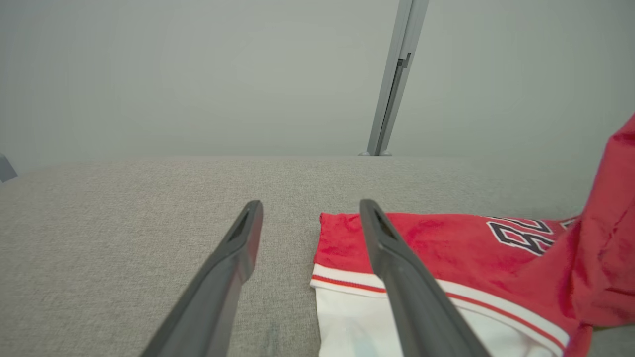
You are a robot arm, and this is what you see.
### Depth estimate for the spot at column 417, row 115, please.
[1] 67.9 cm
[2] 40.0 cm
1

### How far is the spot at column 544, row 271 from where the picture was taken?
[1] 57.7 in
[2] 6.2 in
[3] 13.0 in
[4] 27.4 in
2

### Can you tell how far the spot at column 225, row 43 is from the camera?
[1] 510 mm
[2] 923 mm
1

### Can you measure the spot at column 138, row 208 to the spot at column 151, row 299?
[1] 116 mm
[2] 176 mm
1

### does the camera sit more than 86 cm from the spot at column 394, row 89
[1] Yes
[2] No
2

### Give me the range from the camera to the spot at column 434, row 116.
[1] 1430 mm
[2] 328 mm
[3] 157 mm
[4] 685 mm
4

